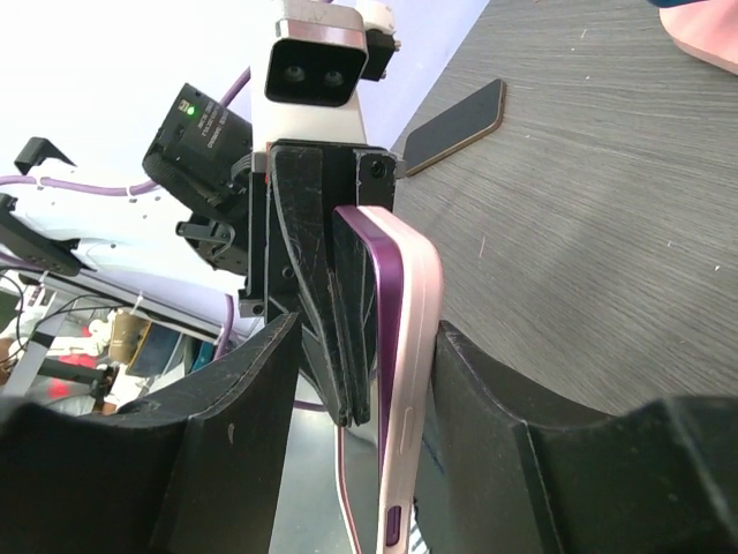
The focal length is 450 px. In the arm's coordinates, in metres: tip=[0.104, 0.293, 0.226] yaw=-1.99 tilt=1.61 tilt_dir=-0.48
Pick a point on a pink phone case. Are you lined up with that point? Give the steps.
Pink phone case: pixel (703, 28)
Spot straight below the gripper: (659, 478)
Gap right in the picture: about 0.161 m
Gap up in the picture: about 0.249 m
Picture right, in the arm's axes = (cos(yaw), sin(yaw)) = (cos(-1.99), sin(-1.99)) = (-0.407, -0.913)
Picture up, in the arm's axes = (-sin(yaw), cos(yaw)) = (0.913, -0.407)
Move = gap right * picture right + gap up * picture up = 0.161 * (-0.407, -0.913) + 0.249 * (0.913, -0.407) = (0.162, -0.248) m
New position = tip + move = (0.104, 0.293) + (0.162, -0.248) = (0.266, 0.045) m
Length of the move = sqrt(0.162^2 + (-0.248)^2) = 0.296 m
Lined up (within 0.02 m)? 0.296 >= 0.02, so no
